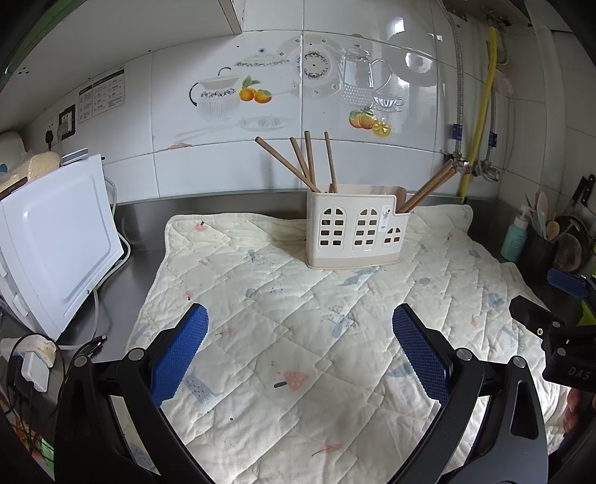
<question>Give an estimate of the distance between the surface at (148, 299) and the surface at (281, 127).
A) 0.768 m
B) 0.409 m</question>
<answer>B)</answer>
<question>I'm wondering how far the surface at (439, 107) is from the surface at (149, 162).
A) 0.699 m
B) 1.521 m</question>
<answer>A)</answer>
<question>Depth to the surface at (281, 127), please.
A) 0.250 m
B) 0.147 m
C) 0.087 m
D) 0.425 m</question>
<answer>D)</answer>
